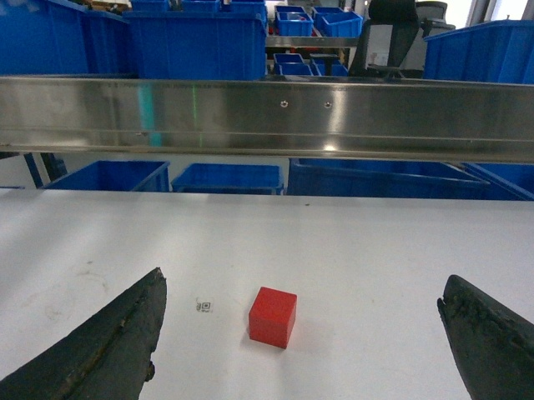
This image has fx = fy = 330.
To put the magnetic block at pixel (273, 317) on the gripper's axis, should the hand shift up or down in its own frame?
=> down
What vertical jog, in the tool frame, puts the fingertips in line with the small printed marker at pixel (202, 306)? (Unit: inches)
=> down by 7.4 in
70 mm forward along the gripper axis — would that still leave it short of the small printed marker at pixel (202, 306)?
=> yes
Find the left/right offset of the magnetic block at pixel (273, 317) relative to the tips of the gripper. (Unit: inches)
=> left by 0.4 in
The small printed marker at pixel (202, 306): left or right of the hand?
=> left
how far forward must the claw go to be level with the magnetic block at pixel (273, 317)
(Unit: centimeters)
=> 12.4 cm
